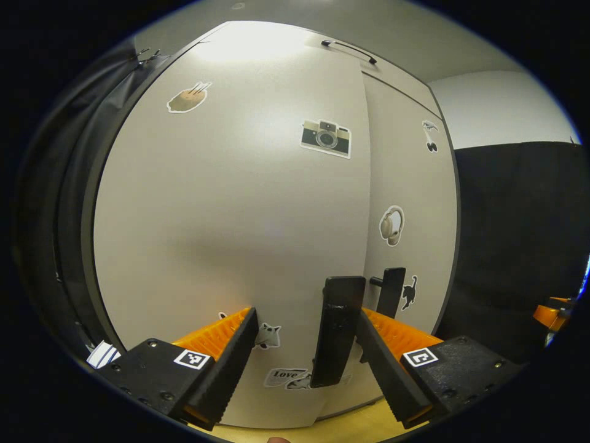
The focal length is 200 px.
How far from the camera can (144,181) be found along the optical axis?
0.117 metres

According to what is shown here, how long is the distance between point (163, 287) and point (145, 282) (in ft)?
0.056

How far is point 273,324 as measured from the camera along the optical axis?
0.137 meters

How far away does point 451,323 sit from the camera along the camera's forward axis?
57.0 cm

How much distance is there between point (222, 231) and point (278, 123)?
10.8 centimetres

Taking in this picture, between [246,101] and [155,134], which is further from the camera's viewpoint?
[246,101]

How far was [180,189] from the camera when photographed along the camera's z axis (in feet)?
0.412

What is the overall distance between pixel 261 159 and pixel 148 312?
0.171m

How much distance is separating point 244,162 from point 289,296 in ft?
0.395

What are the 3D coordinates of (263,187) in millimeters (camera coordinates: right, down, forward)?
(-23, -28, 142)

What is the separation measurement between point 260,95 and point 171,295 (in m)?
0.206

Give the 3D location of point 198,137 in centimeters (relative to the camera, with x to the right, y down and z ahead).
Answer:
(-7.7, -7.6, 12.9)

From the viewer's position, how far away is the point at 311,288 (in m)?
0.146

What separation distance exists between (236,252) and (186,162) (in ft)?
0.285

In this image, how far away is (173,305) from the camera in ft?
0.389

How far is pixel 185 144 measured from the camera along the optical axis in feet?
0.415

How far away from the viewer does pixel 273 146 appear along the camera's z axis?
14.5 cm

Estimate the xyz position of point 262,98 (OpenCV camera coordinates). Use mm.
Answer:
(-31, -127, 144)

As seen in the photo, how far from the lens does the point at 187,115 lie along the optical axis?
12.6 cm
